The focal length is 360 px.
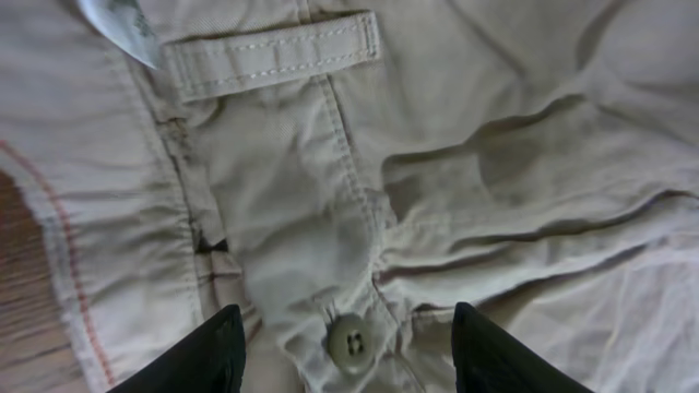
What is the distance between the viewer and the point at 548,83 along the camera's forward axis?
0.483ft

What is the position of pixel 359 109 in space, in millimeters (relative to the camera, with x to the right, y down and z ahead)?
(3, -31, 125)

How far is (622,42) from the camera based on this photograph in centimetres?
15.2

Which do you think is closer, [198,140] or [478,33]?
[198,140]

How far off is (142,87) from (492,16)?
0.124 meters

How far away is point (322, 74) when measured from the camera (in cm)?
11.9

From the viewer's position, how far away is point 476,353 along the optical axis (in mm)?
78

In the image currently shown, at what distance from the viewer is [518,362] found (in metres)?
0.063

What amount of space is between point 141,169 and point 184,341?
0.062 meters

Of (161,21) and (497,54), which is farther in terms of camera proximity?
(497,54)

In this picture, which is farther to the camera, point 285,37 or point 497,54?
point 497,54

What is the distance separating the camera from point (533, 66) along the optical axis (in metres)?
0.143

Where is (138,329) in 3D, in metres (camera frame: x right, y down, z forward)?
(-0.072, 0.045, 0.120)

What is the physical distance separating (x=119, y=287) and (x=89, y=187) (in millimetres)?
34

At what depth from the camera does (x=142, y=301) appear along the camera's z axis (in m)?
0.118

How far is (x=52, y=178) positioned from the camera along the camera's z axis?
103 millimetres

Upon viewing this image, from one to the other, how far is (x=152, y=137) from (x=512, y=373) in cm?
11.3
